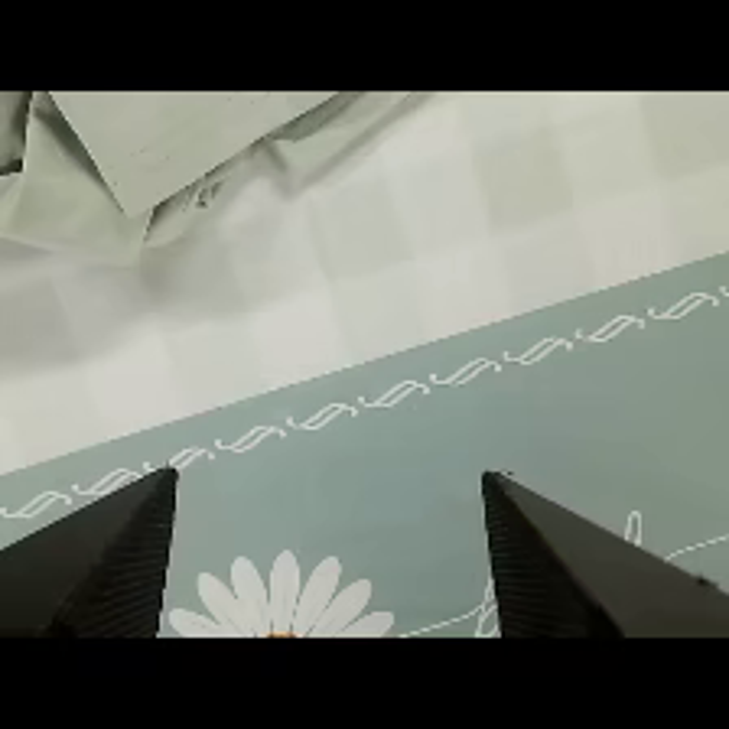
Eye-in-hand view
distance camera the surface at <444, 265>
14.1 inches.
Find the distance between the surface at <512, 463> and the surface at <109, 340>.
7.7 inches.
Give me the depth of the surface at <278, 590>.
14.7 inches.
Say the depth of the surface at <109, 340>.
14.1 inches.
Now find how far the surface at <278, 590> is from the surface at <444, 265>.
6.8 inches.
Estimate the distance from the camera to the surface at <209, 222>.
13.9 inches.
